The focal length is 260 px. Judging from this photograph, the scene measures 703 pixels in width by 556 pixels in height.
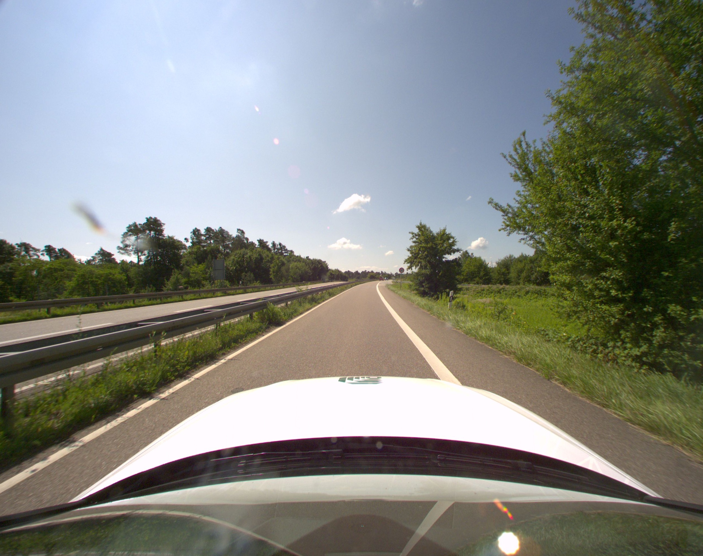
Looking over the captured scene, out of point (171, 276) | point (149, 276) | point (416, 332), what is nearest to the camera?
point (416, 332)

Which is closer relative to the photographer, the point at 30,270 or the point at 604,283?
the point at 604,283

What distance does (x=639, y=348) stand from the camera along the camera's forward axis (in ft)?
13.5

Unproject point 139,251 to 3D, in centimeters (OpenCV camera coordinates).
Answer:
(-5609, -628, 6800)

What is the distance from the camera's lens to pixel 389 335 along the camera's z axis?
692cm

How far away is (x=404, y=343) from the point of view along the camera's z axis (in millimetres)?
6104

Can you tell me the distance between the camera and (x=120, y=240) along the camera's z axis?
71.9 metres

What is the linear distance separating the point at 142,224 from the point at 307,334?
270 feet

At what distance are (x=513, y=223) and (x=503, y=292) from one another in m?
27.9

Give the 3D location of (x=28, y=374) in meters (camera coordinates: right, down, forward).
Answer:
(-3.37, 0.99, 2.70)

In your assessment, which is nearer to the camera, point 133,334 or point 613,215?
point 133,334

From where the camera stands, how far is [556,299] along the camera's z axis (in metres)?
6.31

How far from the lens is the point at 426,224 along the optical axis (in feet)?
76.2

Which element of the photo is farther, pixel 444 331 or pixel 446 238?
pixel 446 238

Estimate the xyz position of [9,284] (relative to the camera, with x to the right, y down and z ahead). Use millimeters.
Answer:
(-87599, 1907, 66416)

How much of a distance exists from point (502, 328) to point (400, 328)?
271 centimetres

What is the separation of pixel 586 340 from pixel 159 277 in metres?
78.0

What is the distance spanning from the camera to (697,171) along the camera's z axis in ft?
11.4

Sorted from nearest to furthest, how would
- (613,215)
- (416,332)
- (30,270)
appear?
(613,215) → (416,332) → (30,270)

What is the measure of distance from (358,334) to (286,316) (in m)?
3.70

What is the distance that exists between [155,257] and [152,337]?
78.9m

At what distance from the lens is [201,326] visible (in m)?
5.57

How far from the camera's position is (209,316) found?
592 cm
